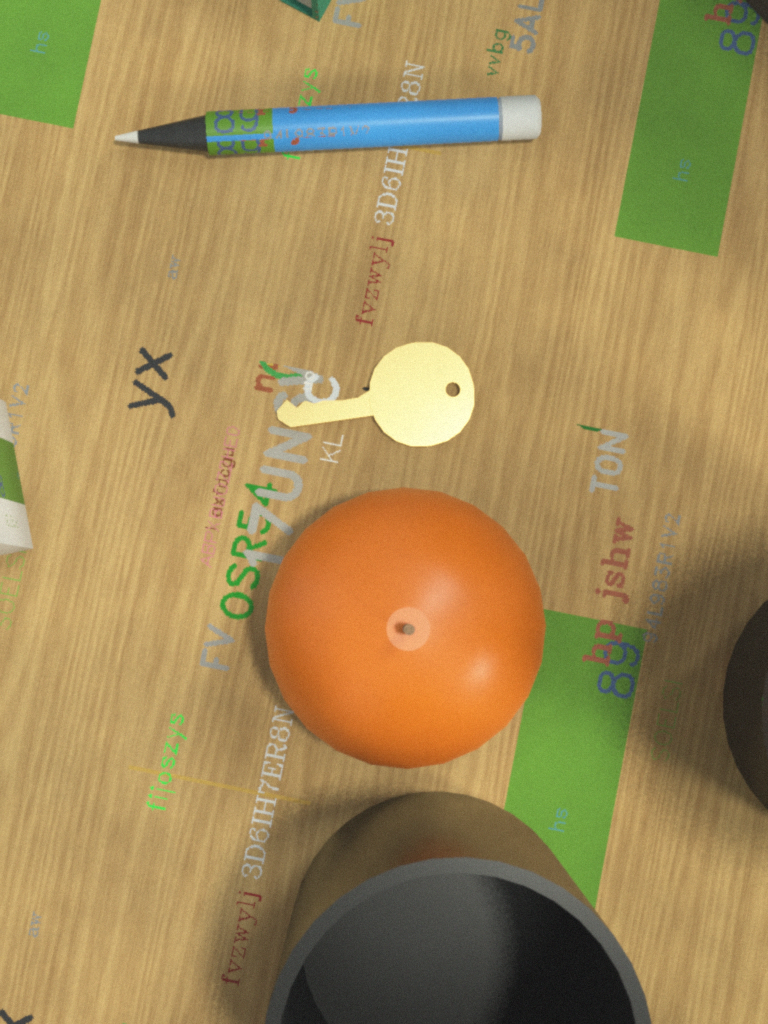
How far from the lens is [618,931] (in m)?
0.392

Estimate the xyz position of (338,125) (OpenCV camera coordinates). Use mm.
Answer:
(-12, -101, 393)

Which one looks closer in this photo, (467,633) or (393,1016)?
(467,633)

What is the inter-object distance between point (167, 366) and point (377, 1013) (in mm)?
177

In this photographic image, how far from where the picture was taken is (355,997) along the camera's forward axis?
386 mm

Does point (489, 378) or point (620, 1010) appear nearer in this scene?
point (620, 1010)

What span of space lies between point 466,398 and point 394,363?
21 mm

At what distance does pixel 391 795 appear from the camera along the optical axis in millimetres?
394

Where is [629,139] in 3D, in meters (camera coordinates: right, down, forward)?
(0.066, -0.100, 0.405)

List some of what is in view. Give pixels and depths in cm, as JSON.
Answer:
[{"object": "marker", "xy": [350, 126], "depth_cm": 39.3}]

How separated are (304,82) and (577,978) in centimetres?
24.3

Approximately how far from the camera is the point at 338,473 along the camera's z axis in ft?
1.308

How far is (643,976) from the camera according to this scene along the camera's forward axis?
391mm

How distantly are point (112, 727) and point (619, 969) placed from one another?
0.160 meters

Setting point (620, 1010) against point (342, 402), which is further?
point (342, 402)

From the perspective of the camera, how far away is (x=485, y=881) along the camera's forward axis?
388 mm

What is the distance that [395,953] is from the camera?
387 mm

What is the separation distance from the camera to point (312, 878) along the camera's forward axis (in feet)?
1.164
